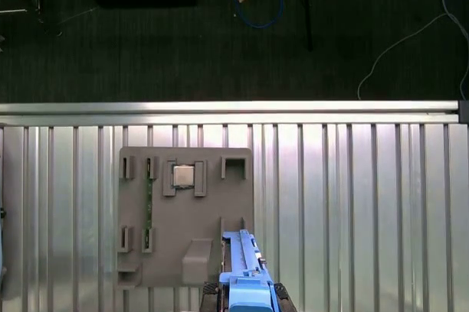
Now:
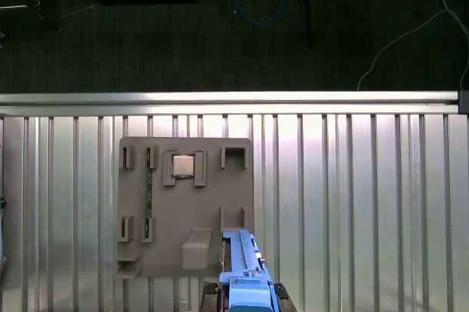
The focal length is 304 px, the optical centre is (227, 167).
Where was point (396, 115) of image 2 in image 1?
[396, 124]
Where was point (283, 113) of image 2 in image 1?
[284, 123]
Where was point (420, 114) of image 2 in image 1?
[420, 123]
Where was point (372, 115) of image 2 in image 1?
[373, 124]
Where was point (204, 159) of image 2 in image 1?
[205, 169]
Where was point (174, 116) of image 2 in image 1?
[174, 126]
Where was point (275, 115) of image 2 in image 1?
[275, 124]
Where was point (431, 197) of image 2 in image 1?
[431, 207]
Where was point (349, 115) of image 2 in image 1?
[350, 124]
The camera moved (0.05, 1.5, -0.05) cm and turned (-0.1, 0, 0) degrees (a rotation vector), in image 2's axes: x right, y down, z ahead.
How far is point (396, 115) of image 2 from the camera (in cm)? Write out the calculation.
Same point in image 1: (396, 124)
Lens distortion: small
Corrected for the turn = (396, 124) rotated by (0.1, 0, 0) degrees = (396, 123)
Disparity in y = 123 - 115 = 8 px, too small to triangulate
Estimated depth ~ 48.8 cm
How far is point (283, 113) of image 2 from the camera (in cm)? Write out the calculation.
Same point in image 1: (284, 123)
Lens distortion: small
Corrected for the turn = (284, 123) rotated by (0.1, 0, 0) degrees = (284, 122)
Disparity in y = 122 - 113 = 9 px, too small to triangulate
Estimated depth ~ 48.3 cm
